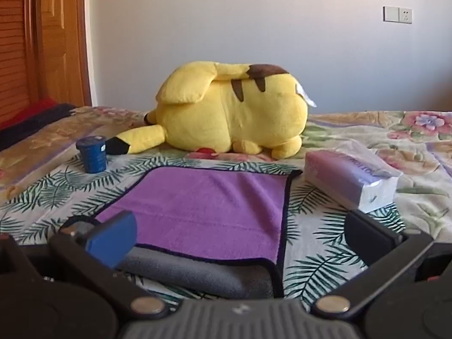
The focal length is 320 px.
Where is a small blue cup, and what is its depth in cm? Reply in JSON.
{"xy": [92, 146], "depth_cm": 58.8}
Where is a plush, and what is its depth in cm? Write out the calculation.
Pixel: (244, 108)
Edges: (209, 148), (212, 62)
Apparent size = √((212 − 209)² + (148 − 62)²) = 86 px
True size ≈ 21.5 cm
Distance = focal length × true size ÷ apparent size = 320 × 21.5 ÷ 86 = 80.0 cm
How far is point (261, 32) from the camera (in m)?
1.674
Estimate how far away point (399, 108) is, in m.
1.624
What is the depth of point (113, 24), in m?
1.818
